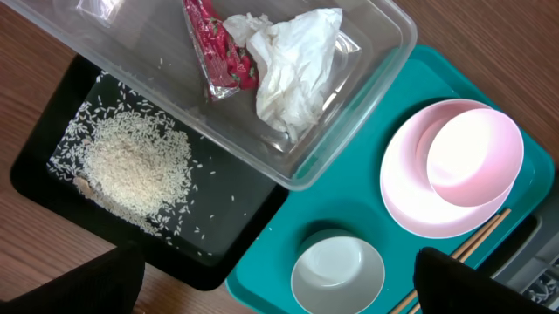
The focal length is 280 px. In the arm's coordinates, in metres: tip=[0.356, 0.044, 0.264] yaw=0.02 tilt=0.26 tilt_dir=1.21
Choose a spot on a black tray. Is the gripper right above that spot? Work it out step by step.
Black tray: at (203, 273)
Where the gripper would land: (259, 139)
Gap right in the image ≈ -0.077 m
Gap up in the image ≈ -0.183 m
Image right, in the arm's axes = (cos(yaw), sin(yaw)) = (cos(0.02), sin(0.02)) = (1.000, 0.020)
Image up, in the arm's axes = (-sin(yaw), cos(yaw)) = (-0.020, 1.000)
Move = gap right × image right + gap up × image up = -0.077 × (1.000, 0.020) + (-0.183) × (-0.020, 1.000) = (-0.073, -0.185) m
New position = tip + move = (0.356, 0.044) + (-0.073, -0.185) = (0.283, -0.141) m
Distance to move = √((-0.073)² + (-0.185)²) = 0.199 m
Lined up (within 0.02 m)? 0.199 ≥ 0.02, so no
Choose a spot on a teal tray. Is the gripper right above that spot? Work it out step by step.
Teal tray: at (341, 201)
Where the gripper would land: (259, 139)
Gap right in the image ≈ 0.110 m
Gap up in the image ≈ -0.084 m
Image right, in the arm's axes = (cos(yaw), sin(yaw)) = (cos(0.02), sin(0.02)) = (1.000, 0.020)
Image up, in the arm's axes = (-sin(yaw), cos(yaw)) = (-0.020, 1.000)
Move = gap right × image right + gap up × image up = 0.110 × (1.000, 0.020) + (-0.084) × (-0.020, 1.000) = (0.112, -0.082) m
New position = tip + move = (0.356, 0.044) + (0.112, -0.082) = (0.468, -0.038) m
Distance to move = √(0.112² + (-0.082)²) = 0.139 m
Lined up (within 0.02 m)? 0.139 ≥ 0.02, so no
